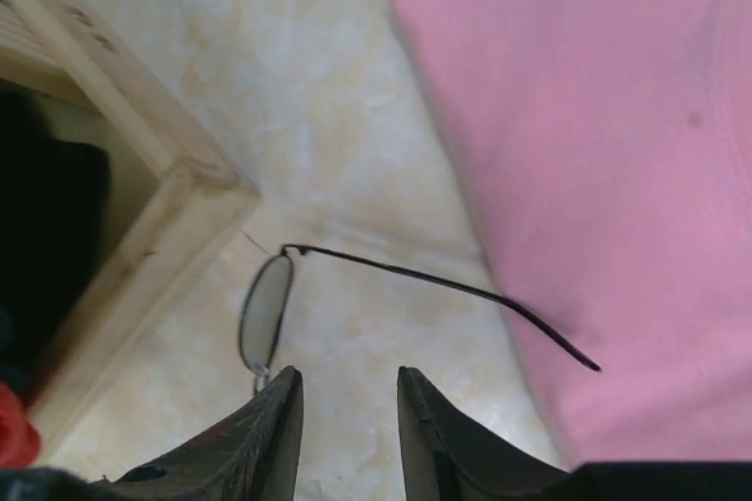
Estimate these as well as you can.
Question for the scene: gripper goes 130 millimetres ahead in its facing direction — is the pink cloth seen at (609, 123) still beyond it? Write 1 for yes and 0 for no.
0

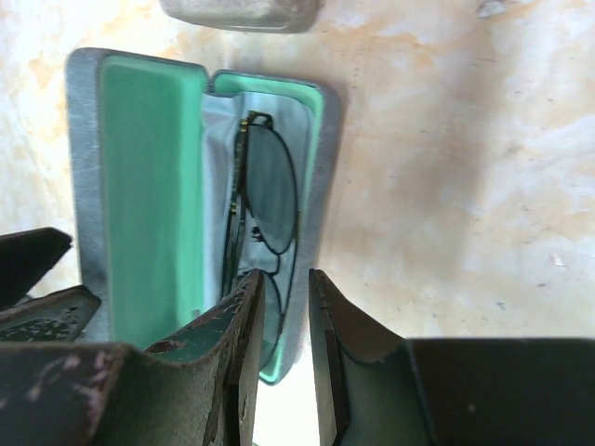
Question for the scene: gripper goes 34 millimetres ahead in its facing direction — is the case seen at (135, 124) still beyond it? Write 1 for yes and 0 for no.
1

